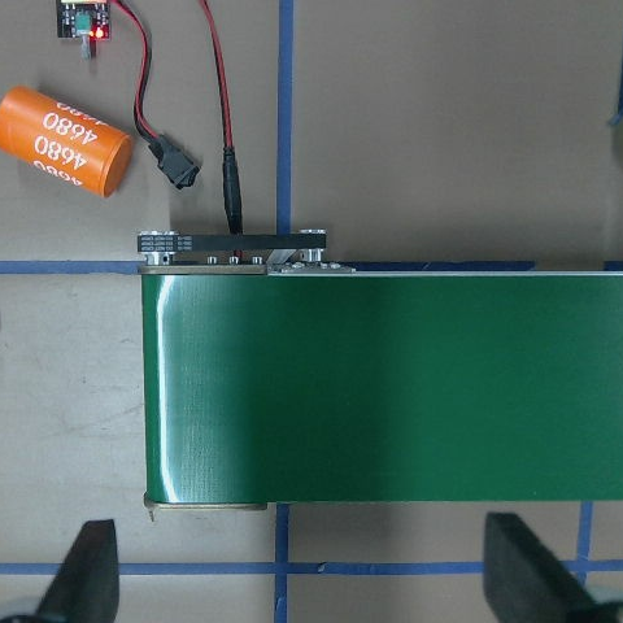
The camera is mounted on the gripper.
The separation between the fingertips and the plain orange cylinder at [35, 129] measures 32.3 cm.
